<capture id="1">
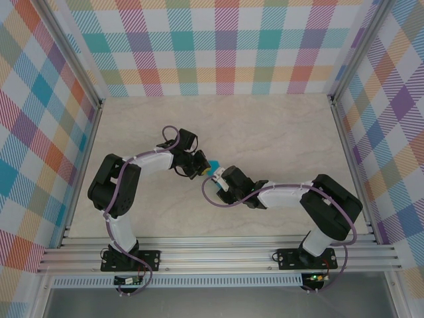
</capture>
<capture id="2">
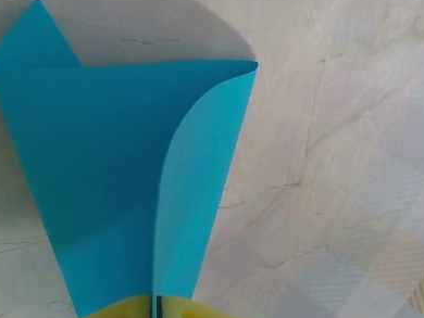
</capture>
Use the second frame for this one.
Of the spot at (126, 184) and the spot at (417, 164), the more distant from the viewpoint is the spot at (417, 164).
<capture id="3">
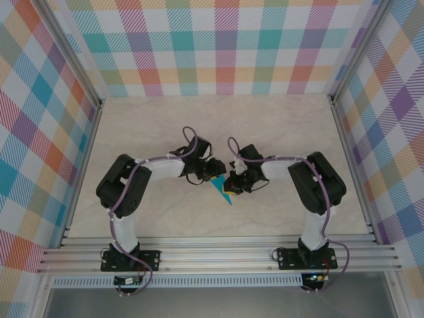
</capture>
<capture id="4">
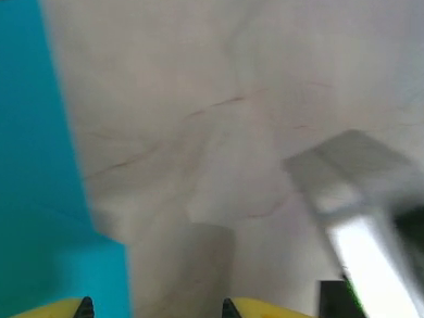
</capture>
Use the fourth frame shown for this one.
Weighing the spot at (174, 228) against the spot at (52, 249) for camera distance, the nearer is the spot at (52, 249).
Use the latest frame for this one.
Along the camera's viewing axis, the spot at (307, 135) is 0.179 meters out.
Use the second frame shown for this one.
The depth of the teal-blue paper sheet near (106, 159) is 0.101 meters.
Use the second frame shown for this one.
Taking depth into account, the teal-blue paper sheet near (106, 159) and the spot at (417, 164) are 0.257 meters apart.
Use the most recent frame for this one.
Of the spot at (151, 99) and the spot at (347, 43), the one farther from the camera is the spot at (347, 43).
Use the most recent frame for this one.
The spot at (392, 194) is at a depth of 0.094 meters.
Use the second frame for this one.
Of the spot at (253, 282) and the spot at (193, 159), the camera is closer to the spot at (193, 159).
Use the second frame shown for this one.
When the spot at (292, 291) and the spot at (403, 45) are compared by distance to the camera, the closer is the spot at (403, 45).
